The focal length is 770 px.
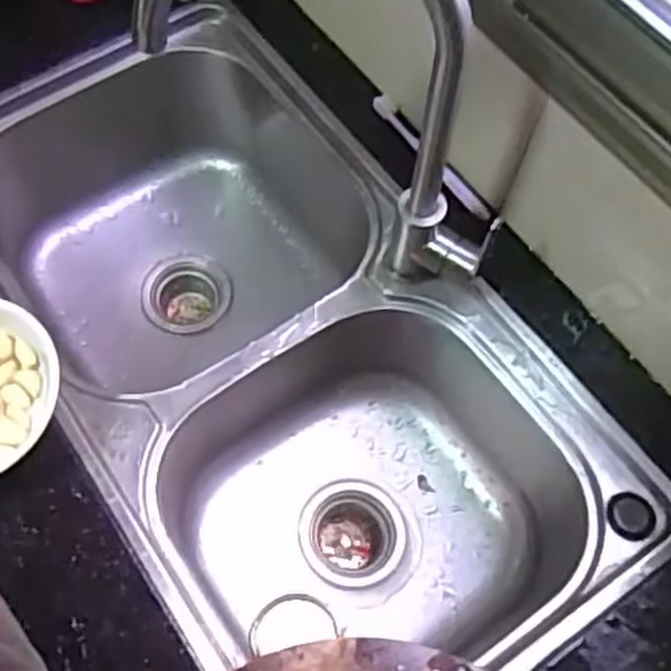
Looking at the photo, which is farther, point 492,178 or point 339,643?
point 492,178

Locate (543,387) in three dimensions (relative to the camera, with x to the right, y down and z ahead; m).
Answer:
(0.181, 0.047, 0.698)

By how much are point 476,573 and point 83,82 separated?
66.4 centimetres

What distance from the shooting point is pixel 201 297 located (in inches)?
39.35

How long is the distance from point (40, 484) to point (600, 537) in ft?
1.514

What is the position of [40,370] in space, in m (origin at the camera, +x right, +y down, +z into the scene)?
(-0.252, 0.030, 0.637)

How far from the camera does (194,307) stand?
0.999 metres

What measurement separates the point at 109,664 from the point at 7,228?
555 mm

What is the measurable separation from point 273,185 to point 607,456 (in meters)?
0.528

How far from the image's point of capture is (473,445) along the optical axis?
82.4cm

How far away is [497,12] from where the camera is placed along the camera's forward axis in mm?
630

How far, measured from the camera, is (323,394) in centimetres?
83.6

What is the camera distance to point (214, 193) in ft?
3.288

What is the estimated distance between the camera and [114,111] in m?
0.927

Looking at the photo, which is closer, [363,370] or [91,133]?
[363,370]

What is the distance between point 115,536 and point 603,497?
405mm

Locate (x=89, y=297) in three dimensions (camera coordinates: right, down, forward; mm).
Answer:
(-297, -45, 906)

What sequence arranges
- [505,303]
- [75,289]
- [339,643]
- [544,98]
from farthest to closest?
[75,289] → [505,303] → [544,98] → [339,643]

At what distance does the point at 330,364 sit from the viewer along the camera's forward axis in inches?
32.89

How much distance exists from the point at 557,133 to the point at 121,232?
0.551m

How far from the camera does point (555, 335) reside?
2.419 feet

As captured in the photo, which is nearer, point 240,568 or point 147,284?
point 240,568

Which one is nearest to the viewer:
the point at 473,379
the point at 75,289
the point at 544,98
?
the point at 544,98
